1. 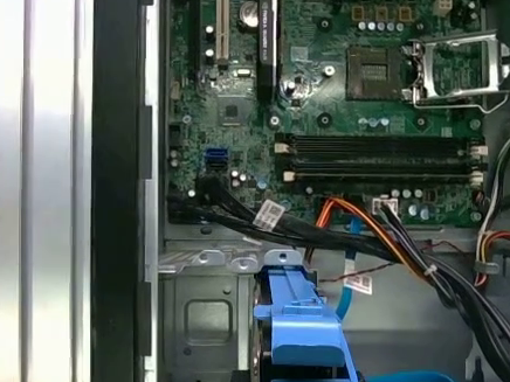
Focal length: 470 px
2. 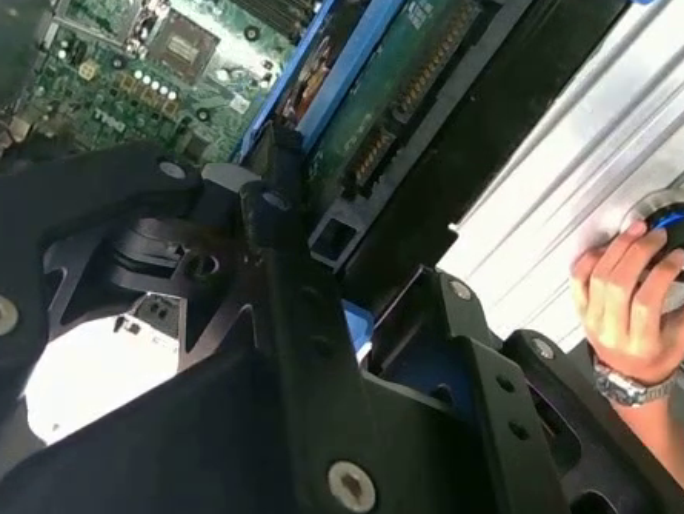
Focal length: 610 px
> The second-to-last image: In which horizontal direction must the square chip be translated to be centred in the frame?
left
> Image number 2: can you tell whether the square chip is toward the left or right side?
left
